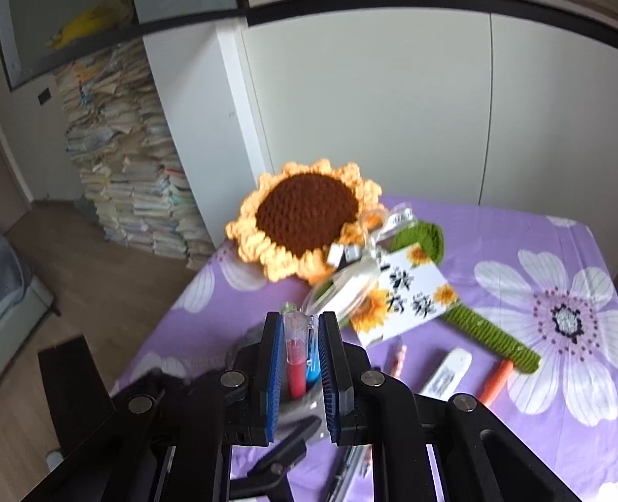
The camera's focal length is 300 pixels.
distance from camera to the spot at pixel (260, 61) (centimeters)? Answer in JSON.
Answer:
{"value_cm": 57.4}
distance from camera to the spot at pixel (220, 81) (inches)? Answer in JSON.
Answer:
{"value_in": 22.5}
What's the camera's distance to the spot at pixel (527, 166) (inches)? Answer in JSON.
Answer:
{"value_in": 20.6}
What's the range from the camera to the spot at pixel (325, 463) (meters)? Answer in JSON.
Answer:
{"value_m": 0.205}
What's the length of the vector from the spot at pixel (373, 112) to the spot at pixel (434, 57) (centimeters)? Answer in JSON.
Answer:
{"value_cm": 18.0}
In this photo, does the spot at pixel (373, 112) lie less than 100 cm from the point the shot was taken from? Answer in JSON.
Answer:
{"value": true}
